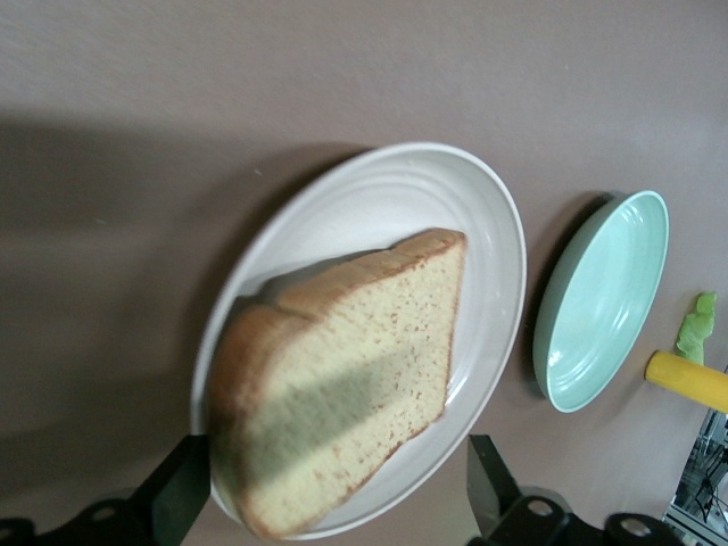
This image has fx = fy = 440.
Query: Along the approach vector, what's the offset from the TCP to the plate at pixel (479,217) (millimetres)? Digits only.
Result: 88
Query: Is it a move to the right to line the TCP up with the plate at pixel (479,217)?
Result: Yes.
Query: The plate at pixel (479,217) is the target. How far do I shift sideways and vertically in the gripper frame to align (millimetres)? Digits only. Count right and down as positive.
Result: [72, -88]
